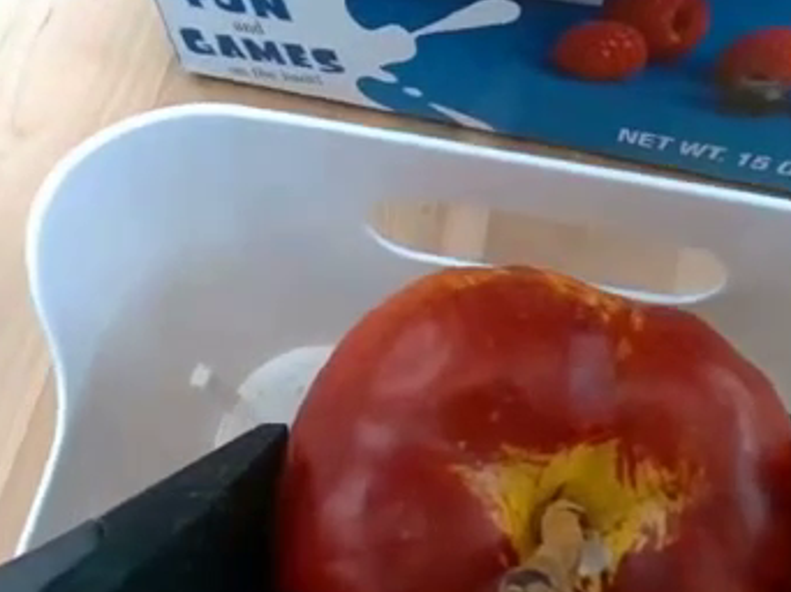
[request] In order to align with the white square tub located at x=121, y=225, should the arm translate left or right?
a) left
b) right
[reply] a
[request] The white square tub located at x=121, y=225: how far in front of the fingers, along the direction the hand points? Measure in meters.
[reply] 0.011 m
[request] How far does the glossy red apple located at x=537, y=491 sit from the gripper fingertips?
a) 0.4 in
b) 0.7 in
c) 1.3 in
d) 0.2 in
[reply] c
